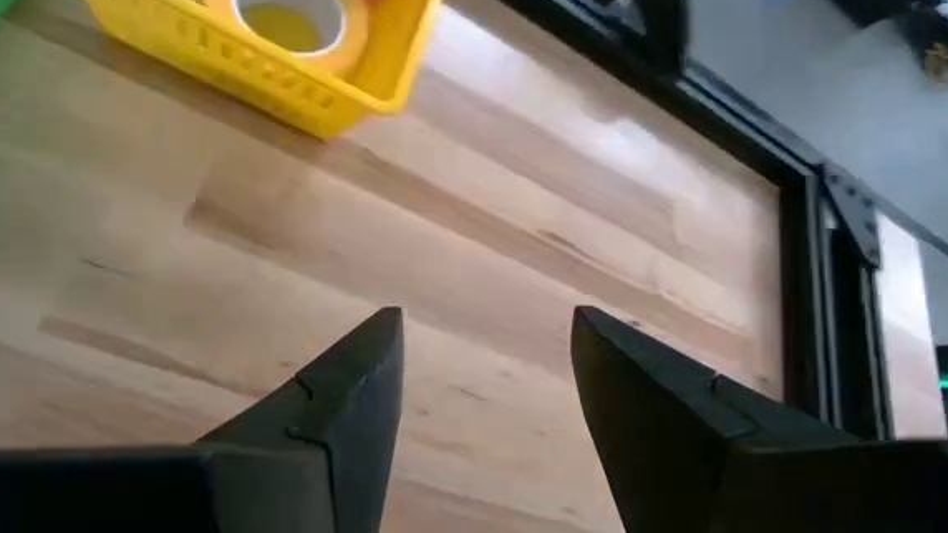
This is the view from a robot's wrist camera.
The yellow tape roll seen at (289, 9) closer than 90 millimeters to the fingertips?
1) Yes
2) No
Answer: 2)
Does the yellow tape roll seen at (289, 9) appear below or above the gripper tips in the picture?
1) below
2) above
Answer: 2)
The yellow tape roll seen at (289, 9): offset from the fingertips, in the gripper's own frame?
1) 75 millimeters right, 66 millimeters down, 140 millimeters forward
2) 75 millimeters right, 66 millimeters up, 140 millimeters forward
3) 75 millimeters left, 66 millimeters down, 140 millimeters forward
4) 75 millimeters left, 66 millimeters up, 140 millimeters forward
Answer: 4)
